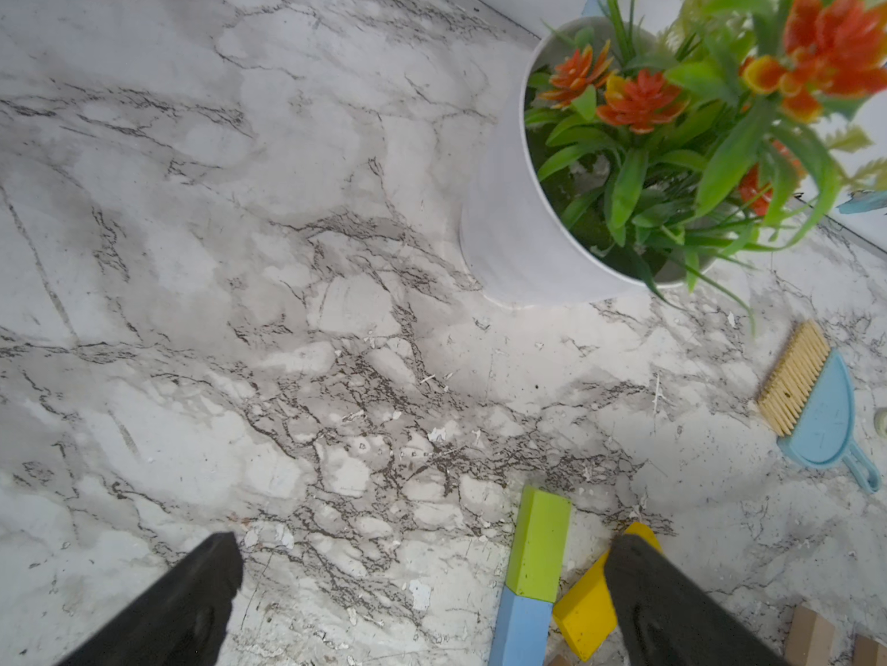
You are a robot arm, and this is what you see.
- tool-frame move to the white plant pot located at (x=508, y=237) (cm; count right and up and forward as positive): [+5, +4, +14]
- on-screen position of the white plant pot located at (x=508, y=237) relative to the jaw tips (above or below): above
